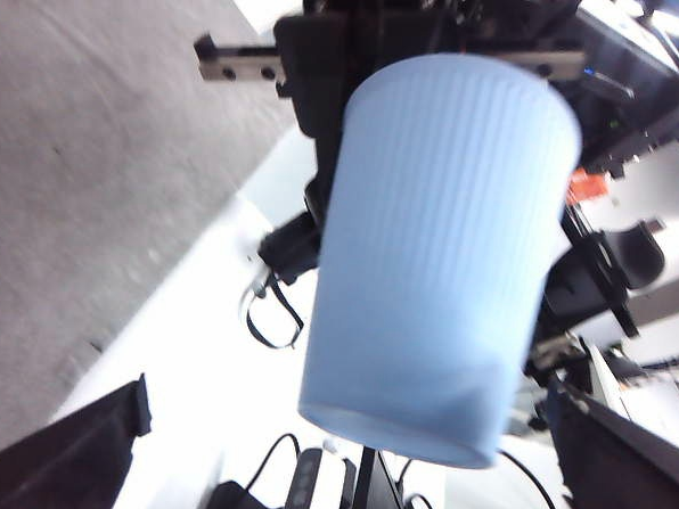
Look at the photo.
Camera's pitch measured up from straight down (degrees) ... 65
